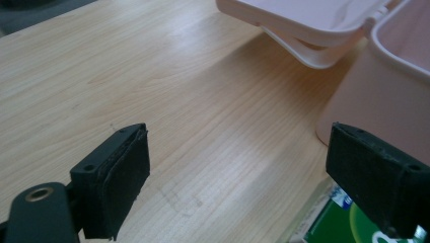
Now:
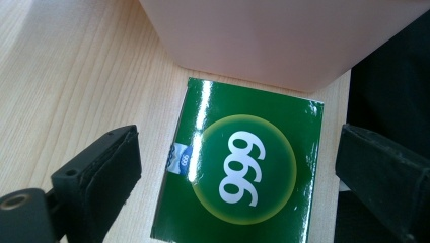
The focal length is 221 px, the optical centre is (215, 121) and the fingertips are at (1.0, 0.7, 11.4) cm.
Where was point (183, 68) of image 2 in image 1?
[318, 141]
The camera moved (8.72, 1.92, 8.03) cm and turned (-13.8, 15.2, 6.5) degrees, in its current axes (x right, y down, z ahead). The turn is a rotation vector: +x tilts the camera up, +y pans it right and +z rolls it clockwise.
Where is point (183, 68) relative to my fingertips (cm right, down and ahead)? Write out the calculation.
Match in image 1: (318, 141)
Lens distortion: small
With the camera's turn undone = (318, 141) rotated by (13.8, -15.2, -6.5) degrees = (252, 80)
Parallax in x = 252 - 183 = 69 px
Pixels from centre = 252 - 215 = 37 px
Depth = (focal length * move right - pixels from centre * move ahead) / parallax = (221 * 8.72 - 37 * 8.03) / 69 = (1927.12 - 297.11) / 69 = 1630.01 / 69 = 23.6 cm
Right of the camera = (x - centre x) * depth / focal length = (183 - 215) * 23.6 / 221 = -3.4 cm
Down from the camera = (y - centre y) * depth / focal length = (68 - 121) * 23.6 / 221 = -5.7 cm
Offset = (right, down, depth) - fingertips = (-3.4, -5.7, 23.6) - (1.0, 0.7, 11.4) = (-4.4, -6.4, 12.2) cm
If I closed now, would that point be between the fingertips? no
